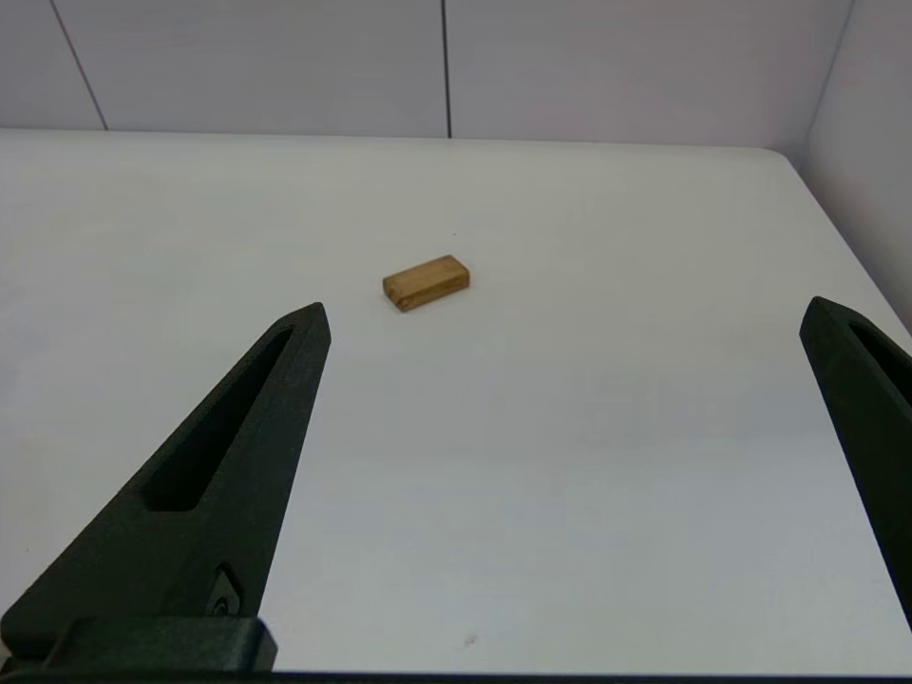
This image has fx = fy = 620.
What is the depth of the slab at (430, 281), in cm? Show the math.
True size: about 6.9 cm
Opposite edges: (388, 297), (466, 268)
Apparent size = sqrt((466 - 388)^2 + (297 - 268)^2) = 83 px
Depth = focal length * true size / apparent size = 620 * 6.9 / 83 = 51.5 cm
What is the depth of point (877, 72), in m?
0.55
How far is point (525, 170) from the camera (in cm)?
65.9
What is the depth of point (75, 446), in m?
0.39
